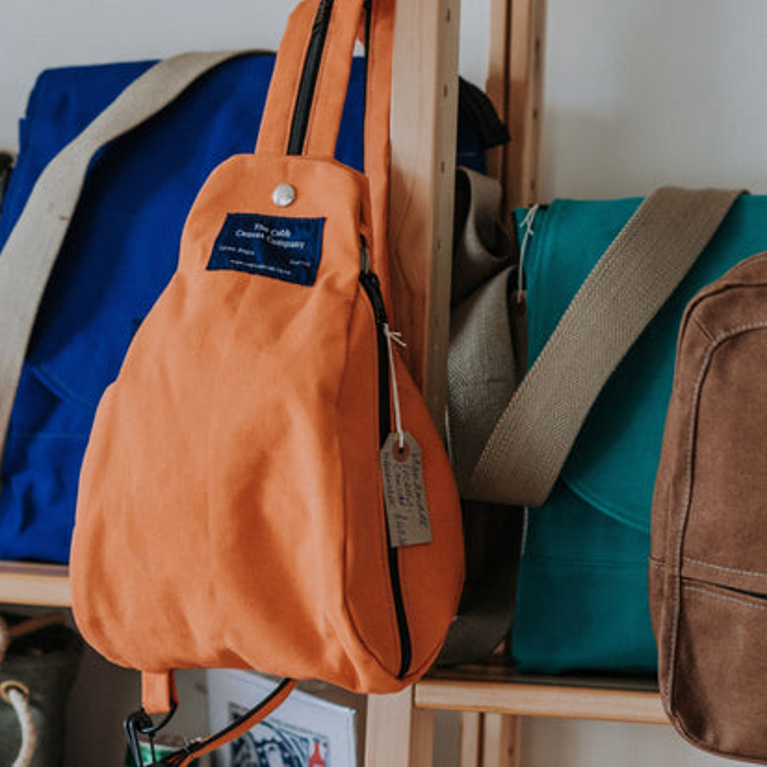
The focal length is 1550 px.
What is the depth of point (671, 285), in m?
1.102
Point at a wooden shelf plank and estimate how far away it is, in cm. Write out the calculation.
Pixel: (541, 695)
Edge pixels: (415, 689), (660, 702)
Size in the image = √((660 - 415)² + (702 - 689)²) = 245 px
Real size ≈ 16.9 cm
Distance from the camera = focal length · real size / size in the image = 1550 · 16.9 / 245 = 106.9 cm
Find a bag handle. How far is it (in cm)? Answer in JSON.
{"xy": [32, 272], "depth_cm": 129.2}
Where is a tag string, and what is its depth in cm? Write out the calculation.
Pixel: (392, 381)
Edge pixels: (389, 325), (400, 450)
Size in the image = √((400 - 389)² + (450 - 325)²) = 125 px
Real size ≈ 8.5 cm
Distance from the camera = focal length · real size / size in the image = 1550 · 8.5 / 125 = 105.4 cm
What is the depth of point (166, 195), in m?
1.300
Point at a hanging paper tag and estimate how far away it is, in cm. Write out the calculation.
Pixel: (405, 491)
Edge pixels: (394, 431), (409, 545)
Size in the image = √((409 - 394)² + (545 - 431)²) = 115 px
Real size ≈ 7.5 cm
Distance from the camera = focal length · real size / size in the image = 1550 · 7.5 / 115 = 101.1 cm
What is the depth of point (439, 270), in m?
1.132
